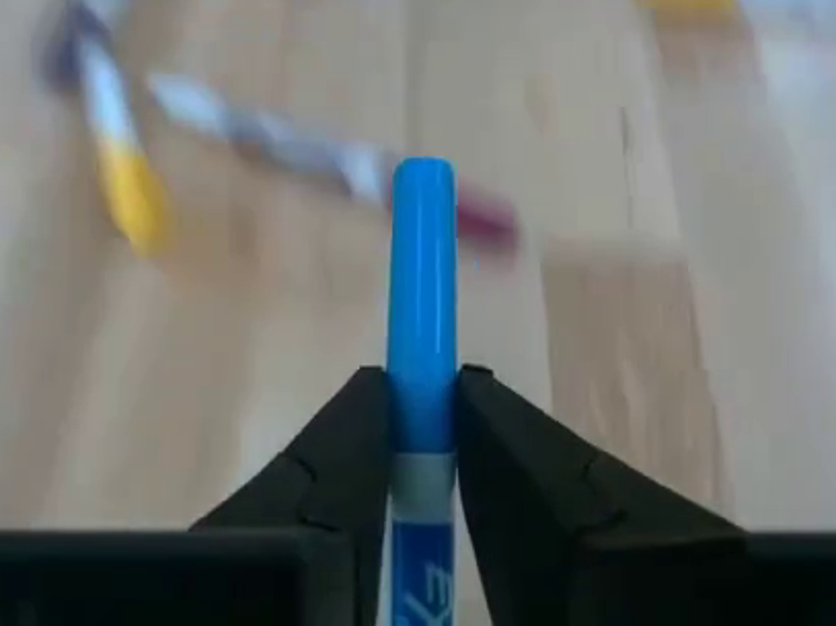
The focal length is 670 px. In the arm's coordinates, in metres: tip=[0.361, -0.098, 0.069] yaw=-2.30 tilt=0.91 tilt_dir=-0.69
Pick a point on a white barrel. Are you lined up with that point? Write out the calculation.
White barrel: at (420, 464)
Going straight down, the gripper lands at: (425, 401)
Error right in the picture ≈ -0.001 m
Error up in the picture ≈ -0.012 m
Picture right, in the arm's axes = (cos(yaw), sin(yaw)) = (cos(-2.30), sin(-2.30)) = (-0.666, -0.746)
Picture up, in the arm's axes = (-sin(yaw), cos(yaw)) = (0.746, -0.666)
Move = error right × picture right + error up × picture up = -0.001 × (-0.666, -0.746) + (-0.012) × (0.746, -0.666) = (-0.008, 0.009) m
Target = tip + move = (0.361, -0.098) + (-0.008, 0.009) = (0.353, -0.089) m
Length of the move = √((-0.008)² + 0.009²) = 0.012 m
Lined up (within 0.02 m)? 0.012 < 0.02, so yes
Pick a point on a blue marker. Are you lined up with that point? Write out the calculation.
Blue marker: at (420, 261)
Going straight down, the gripper lands at: (425, 401)
Error right in the picture ≈ 0.000 m
Error up in the picture ≈ 0.017 m
Picture right, in the arm's axes = (cos(yaw), sin(yaw)) = (cos(-2.30), sin(-2.30)) = (-0.666, -0.746)
Picture up, in the arm's axes = (-sin(yaw), cos(yaw)) = (0.746, -0.666)
Move = error right × picture right + error up × picture up = 0.000 × (-0.666, -0.746) + 0.017 × (0.746, -0.666) = (0.013, -0.011) m
Target = tip + move = (0.361, -0.098) + (0.013, -0.011) = (0.374, -0.109) m
Length of the move = √(0.013² + (-0.011)²) = 0.017 m
Lined up (within 0.02 m)? 0.017 < 0.02, so yes
